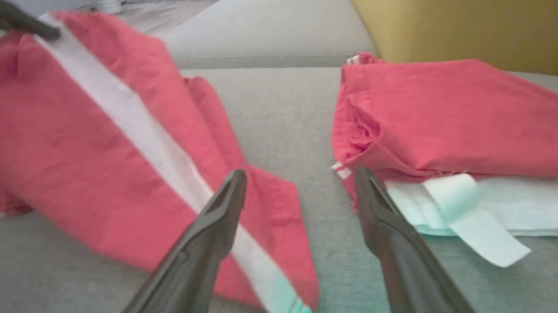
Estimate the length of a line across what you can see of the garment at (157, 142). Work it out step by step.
Physical size ≈ 12.3 cm
Opposite edges: (111, 256), (184, 78)
Apparent size = sqrt((184 - 111)^2 + (256 - 78)^2) = 192 px
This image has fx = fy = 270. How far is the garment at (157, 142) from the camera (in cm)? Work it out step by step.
Distance from the camera = focal length * physical size / apparent size = 270 * 12.3 / 192 = 17.3 cm
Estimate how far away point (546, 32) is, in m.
0.436
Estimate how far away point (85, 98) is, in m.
0.181
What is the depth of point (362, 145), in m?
0.173
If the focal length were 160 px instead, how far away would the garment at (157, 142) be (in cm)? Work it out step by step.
Distance from the camera = focal length * physical size / apparent size = 160 * 12.3 / 192 = 10.2 cm
